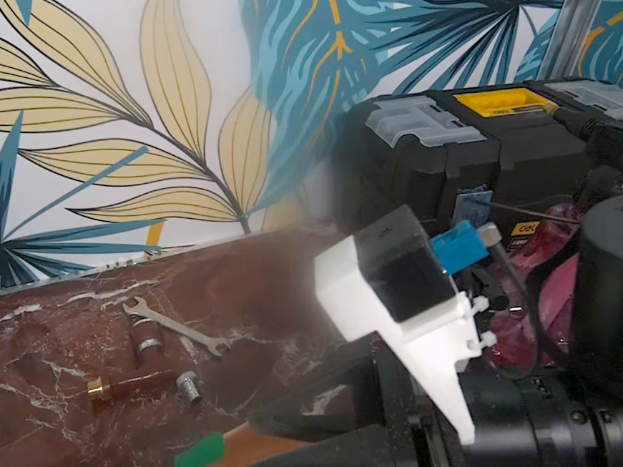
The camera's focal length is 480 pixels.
Q: Not the pixel distance, the real one: how far is the point at (x=527, y=118) from the point at (x=227, y=199)? Round it.
A: 16 inches
Q: Distance of the point at (x=7, y=200) relative to the point at (x=222, y=405)? Round it.
A: 14 inches
Q: Not the pixel distance, the real one: how far is the point at (x=427, y=133) from the point at (x=153, y=66)? Round it.
A: 13 inches
Q: Is the point at (x=227, y=199) nearer the camera than the point at (x=427, y=133), or is it the reverse?
A: the point at (x=427, y=133)
Q: If you measured from the camera, would the point at (x=527, y=118) or the point at (x=7, y=200) be closer?
A: the point at (x=7, y=200)
Q: How much extra depth does the point at (x=432, y=4) have over the point at (x=153, y=66)? Round it.
A: 7 inches
Q: How far is the point at (x=222, y=405) from where the picture was taken? Round it.
A: 19 inches
